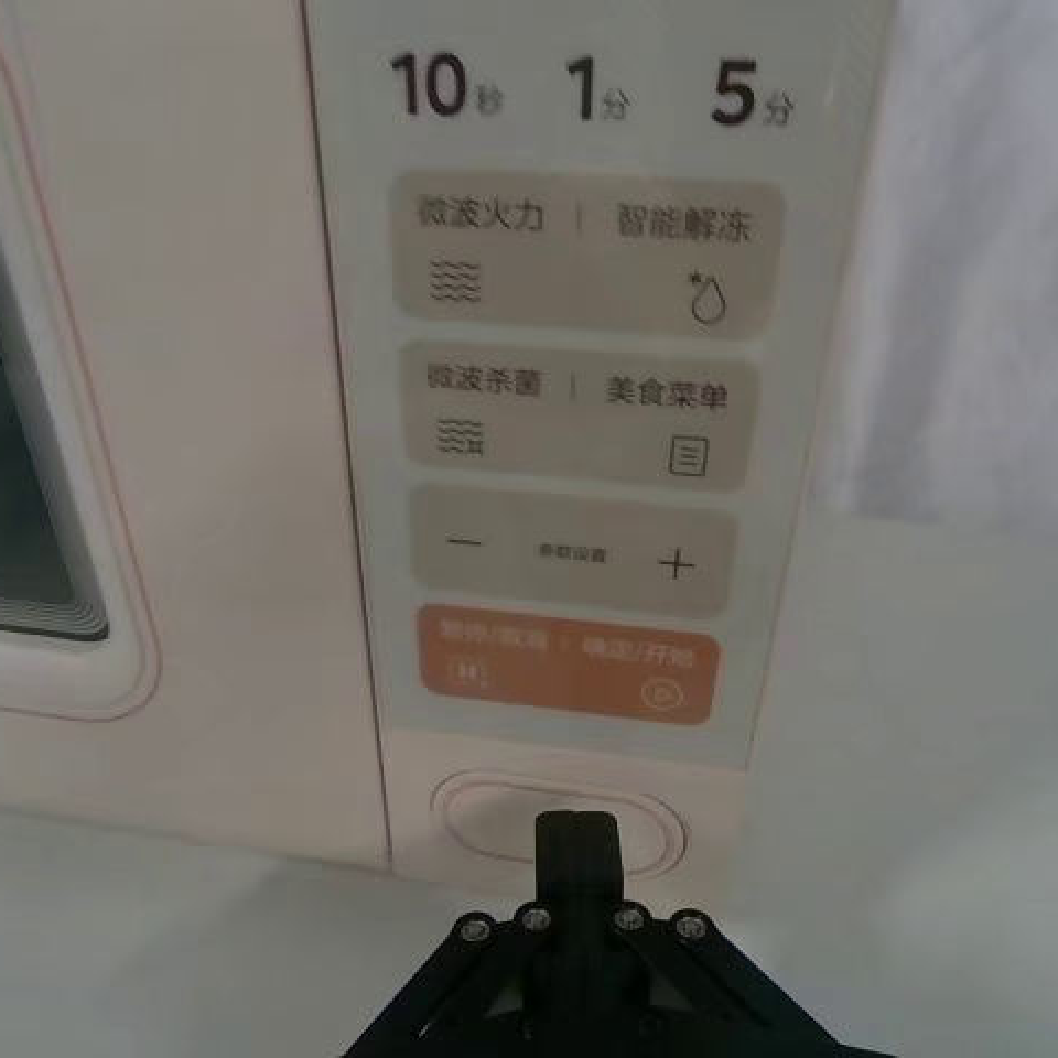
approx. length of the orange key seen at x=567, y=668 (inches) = 2
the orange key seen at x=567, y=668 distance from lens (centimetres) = 17
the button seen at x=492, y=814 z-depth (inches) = 8
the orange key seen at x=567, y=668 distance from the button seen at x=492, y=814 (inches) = 2
